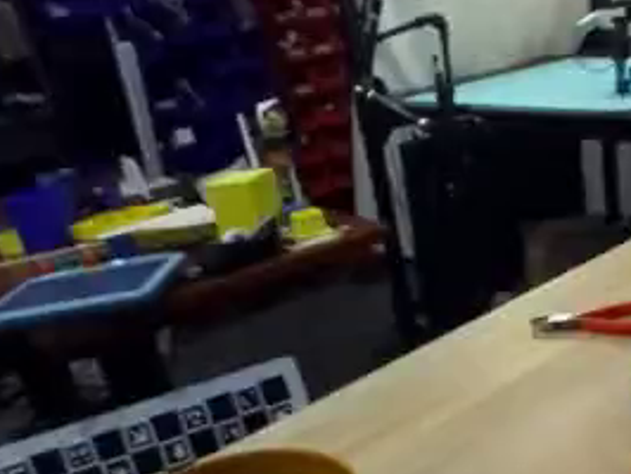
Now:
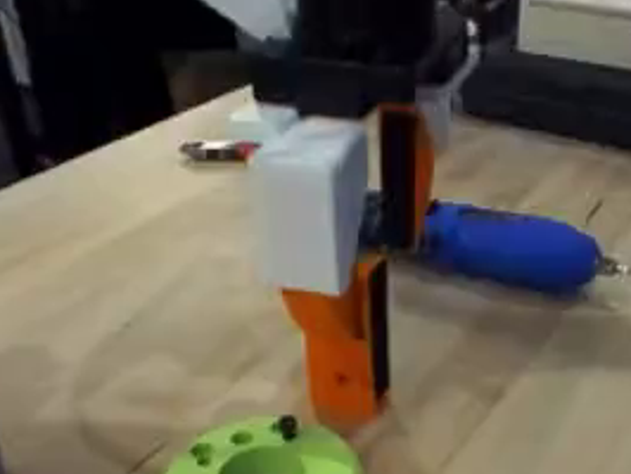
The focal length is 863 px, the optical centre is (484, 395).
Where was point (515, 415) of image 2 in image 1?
out of view
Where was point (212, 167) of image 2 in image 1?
[557, 337]
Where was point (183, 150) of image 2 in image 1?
[533, 323]
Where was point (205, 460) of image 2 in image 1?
out of view
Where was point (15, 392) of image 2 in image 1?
out of view
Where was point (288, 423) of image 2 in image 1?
out of view
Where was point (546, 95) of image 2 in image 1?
out of view
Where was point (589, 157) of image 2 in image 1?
out of view
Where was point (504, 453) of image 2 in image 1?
out of view
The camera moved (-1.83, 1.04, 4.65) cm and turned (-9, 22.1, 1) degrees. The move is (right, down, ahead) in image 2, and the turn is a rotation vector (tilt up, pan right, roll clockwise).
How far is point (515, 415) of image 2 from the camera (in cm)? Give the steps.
Same point in image 1: out of view, so can't triangulate
Depth ~ 46.5 cm
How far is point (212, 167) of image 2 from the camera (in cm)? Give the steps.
Same point in image 1: (557, 337)
Lens distortion: small
Corrected for the turn = (557, 337) rotated by (9, -22.1, -1) degrees = (210, 192)
Disparity in y = 192 - 167 = 25 px
Pixels from centre = 192 - 395 = -203 px
Depth = (focal length * move down - pixels from centre * move ahead) / disparity = (863 * 1.04 - (-203) * 4.65) / 25 = (897.52 - (-943.95)) / 25 = 1841.47 / 25 = 73.7 cm
